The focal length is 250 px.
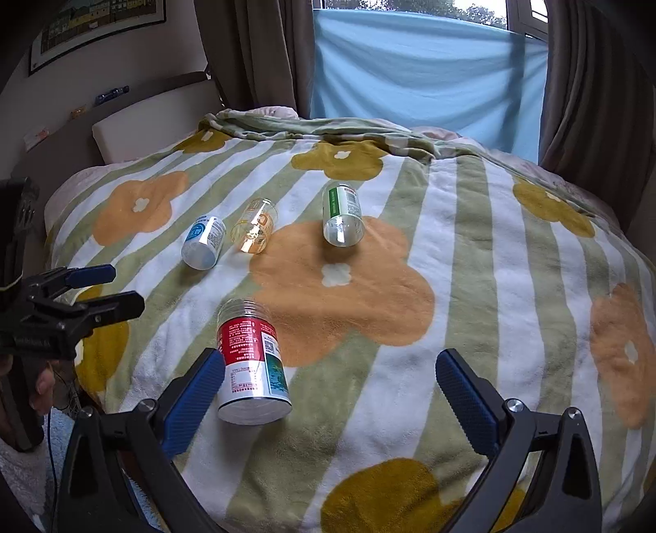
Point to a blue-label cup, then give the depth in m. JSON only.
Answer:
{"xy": [204, 243], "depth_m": 0.340}

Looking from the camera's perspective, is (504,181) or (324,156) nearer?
(504,181)

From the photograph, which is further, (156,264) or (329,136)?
(329,136)

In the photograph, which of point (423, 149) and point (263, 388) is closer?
point (263, 388)

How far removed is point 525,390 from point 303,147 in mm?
748

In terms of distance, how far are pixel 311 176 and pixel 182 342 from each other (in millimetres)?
442

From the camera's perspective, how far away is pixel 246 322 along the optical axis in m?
0.21

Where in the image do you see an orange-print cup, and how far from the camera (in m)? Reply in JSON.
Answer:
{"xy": [254, 232], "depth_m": 0.369}

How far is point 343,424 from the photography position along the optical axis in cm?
20.3

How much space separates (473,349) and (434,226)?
0.23 meters

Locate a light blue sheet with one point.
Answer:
[427, 62]

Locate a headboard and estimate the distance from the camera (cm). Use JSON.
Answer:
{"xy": [152, 119], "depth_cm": 69.5}

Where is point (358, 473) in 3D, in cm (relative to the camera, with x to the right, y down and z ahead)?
(2.7, 17.2, 17.4)

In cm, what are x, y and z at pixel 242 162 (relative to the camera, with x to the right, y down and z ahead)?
(-23.9, -32.4, 61.7)

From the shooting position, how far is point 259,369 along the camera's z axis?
0.603ft

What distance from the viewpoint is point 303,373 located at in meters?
0.25

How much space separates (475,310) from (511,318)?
5.8cm

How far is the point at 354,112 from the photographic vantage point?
1.01 metres

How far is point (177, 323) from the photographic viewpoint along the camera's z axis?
0.29m

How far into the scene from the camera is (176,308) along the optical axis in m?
0.31

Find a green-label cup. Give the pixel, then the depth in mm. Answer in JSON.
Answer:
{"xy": [342, 215], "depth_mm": 349}

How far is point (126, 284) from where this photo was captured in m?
0.34
